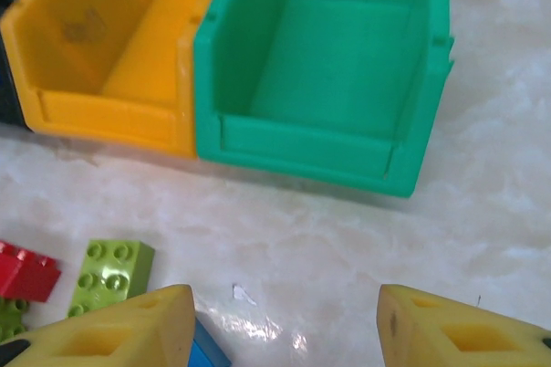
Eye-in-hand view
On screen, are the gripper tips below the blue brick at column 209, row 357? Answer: no
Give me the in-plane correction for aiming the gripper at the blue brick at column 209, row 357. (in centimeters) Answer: 3.4 cm left / 7.5 cm down
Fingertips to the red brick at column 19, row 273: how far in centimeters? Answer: roughly 17.2 cm
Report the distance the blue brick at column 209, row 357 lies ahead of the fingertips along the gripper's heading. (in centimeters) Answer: roughly 3.9 cm
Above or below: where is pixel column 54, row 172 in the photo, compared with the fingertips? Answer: above
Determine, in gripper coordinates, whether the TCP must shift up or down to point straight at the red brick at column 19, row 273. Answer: down
